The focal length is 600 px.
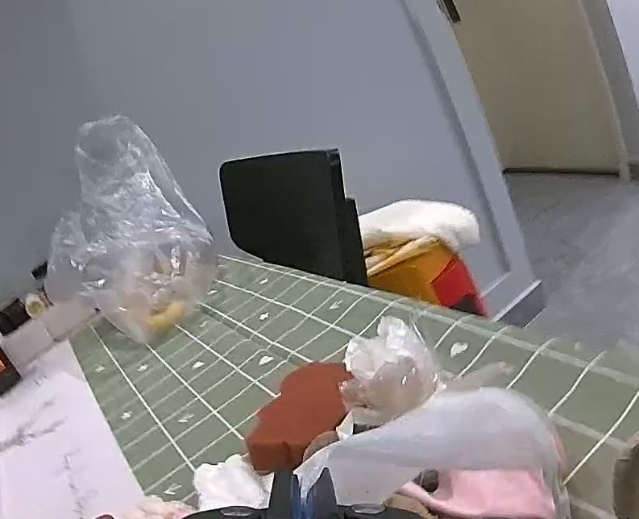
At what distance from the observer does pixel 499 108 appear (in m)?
2.87

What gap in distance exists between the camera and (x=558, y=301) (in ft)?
5.95

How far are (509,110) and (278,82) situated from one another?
1860mm

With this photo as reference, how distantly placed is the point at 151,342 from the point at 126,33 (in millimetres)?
687

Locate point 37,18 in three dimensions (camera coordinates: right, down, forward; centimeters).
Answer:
(-54.6, -49.4, 103.2)

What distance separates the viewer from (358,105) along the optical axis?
1427 millimetres

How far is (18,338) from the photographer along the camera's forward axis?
98.0 centimetres

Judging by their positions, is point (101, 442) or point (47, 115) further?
point (47, 115)

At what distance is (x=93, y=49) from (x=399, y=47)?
75.6 cm

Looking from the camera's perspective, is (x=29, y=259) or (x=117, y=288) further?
(x=29, y=259)

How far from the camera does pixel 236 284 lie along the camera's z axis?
2.790 ft

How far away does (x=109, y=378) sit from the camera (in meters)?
0.75

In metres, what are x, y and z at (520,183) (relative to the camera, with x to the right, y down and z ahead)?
(0.976, -0.390, 2.831)

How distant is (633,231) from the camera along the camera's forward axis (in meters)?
1.98

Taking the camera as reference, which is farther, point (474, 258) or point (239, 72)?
point (474, 258)

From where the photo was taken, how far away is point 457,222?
117.5cm

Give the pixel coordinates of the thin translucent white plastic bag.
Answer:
(434, 439)

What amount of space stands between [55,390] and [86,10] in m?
0.76
